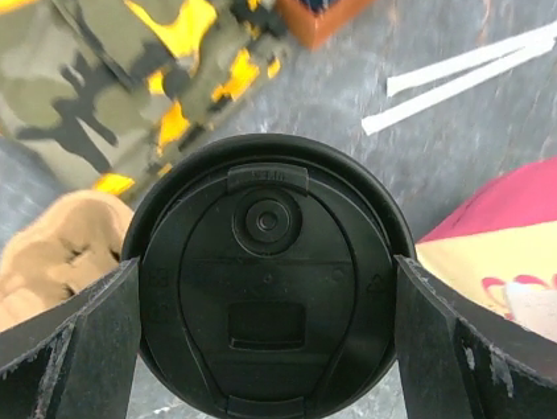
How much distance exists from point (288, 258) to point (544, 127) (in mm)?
499

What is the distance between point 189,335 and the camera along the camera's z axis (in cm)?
14.3

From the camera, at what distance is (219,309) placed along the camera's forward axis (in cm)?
14.1

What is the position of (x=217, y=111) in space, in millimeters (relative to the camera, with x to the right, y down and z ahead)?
(-61, -97, 513)

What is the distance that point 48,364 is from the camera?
8.4 cm

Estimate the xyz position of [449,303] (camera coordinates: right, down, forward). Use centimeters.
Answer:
(3.5, 1.9, 10.8)

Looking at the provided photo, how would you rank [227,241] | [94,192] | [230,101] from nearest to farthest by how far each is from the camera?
[227,241]
[94,192]
[230,101]

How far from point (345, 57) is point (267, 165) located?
44.8 cm

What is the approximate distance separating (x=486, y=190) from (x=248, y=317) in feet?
1.15

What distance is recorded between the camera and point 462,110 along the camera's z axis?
54.3 cm

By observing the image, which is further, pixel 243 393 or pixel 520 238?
pixel 520 238

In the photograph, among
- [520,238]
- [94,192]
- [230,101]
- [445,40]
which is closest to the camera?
[520,238]

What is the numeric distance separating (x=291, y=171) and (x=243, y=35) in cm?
41.3

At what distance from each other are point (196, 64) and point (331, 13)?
147 mm

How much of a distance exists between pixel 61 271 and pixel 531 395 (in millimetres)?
399

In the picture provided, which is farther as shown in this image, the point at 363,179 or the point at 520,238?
the point at 520,238

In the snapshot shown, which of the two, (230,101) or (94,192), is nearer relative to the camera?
(94,192)

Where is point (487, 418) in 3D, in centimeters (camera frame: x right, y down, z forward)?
(3.4, 3.4, 8.3)

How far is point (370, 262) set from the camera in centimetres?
14.0

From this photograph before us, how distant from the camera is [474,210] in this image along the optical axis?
1.352 ft

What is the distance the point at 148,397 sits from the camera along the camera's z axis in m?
0.45

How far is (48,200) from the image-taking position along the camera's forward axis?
49.1cm

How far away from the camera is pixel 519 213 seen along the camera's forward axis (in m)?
0.34
